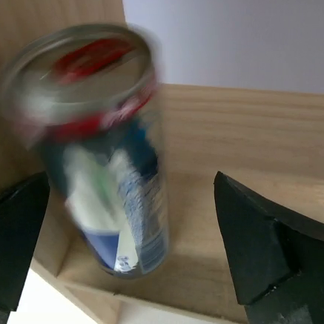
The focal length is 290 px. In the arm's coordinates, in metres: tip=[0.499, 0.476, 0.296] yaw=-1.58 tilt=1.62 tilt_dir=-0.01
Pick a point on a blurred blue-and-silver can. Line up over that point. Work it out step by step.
Blurred blue-and-silver can: pixel (108, 154)
Going straight down, the gripper lands at: (166, 312)
Gap right in the image ≈ 0.002 m
Gap up in the image ≈ -0.024 m (measured in the arm's xy plane; from this camera angle, the point appears above the landing spot)
Image right, in the arm's axes = (cos(yaw), sin(yaw)) = (cos(-1.58), sin(-1.58)) = (-0.009, -1.000)
Image up, in the arm's axes = (-sin(yaw), cos(yaw)) = (1.000, -0.009)
Move = gap right × image right + gap up × image up = 0.002 × (-0.009, -1.000) + (-0.024) × (1.000, -0.009) = (-0.024, -0.002) m
New position = tip + move = (0.499, 0.476) + (-0.024, -0.002) = (0.475, 0.474) m
Length of the move = √((-0.024)² + (-0.002)²) = 0.024 m
Lined up to begin with (within 0.02 m)? 0.024 ≥ 0.02, so no
